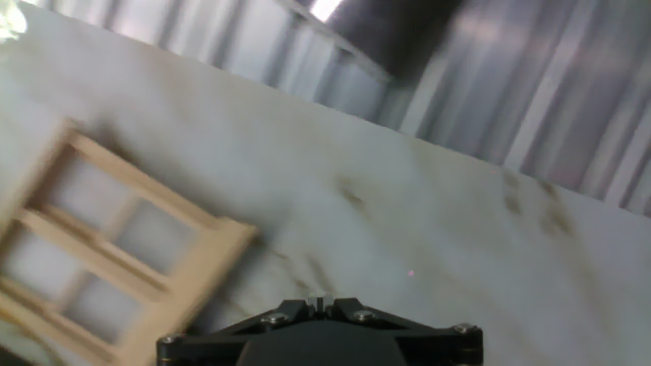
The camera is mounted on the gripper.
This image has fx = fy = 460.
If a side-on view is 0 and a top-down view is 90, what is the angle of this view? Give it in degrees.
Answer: 84 deg
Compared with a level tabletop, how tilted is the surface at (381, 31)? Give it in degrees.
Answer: 4 deg
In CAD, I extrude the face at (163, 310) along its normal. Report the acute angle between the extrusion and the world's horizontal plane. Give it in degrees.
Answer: 88 deg
